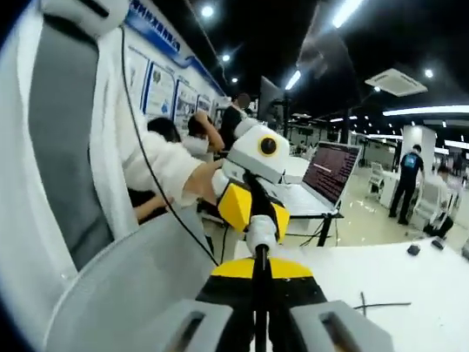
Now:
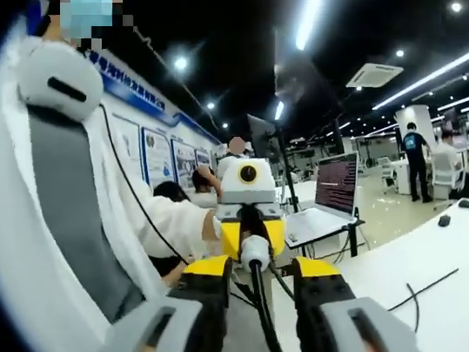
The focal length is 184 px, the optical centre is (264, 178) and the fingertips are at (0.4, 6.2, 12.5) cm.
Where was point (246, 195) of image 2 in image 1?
[254, 164]
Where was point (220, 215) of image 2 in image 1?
[228, 173]
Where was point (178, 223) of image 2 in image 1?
[163, 163]
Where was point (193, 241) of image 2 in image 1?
[171, 185]
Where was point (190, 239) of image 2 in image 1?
[169, 182]
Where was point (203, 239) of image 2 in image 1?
[183, 188]
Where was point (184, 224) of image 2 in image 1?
[169, 165]
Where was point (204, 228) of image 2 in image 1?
[190, 178]
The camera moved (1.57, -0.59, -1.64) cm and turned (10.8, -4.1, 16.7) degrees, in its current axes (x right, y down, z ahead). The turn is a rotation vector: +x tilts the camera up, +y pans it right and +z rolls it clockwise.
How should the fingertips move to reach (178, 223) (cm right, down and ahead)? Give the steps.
Same point in image 1: (163, 163)
Lens distortion: too large to triangulate
Estimated depth ≈ 33.0 cm
Right of the camera ≈ -17.0 cm
Down from the camera ≈ 9.0 cm
Offset = (right, down, depth) - fingertips = (-17.0, 9.0, 33.0) - (0.4, 6.2, 12.5) = (-17.4, 2.8, 20.5) cm
Between the fingers? no
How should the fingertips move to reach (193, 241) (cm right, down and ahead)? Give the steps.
Same point in image 1: (171, 185)
Lens distortion: too large to triangulate
Estimated depth ≈ 32.3 cm
Right of the camera ≈ -13.7 cm
Down from the camera ≈ 12.3 cm
Offset = (right, down, depth) - fingertips = (-13.7, 12.3, 32.3) - (0.4, 6.2, 12.5) = (-14.1, 6.1, 19.8) cm
Between the fingers? no
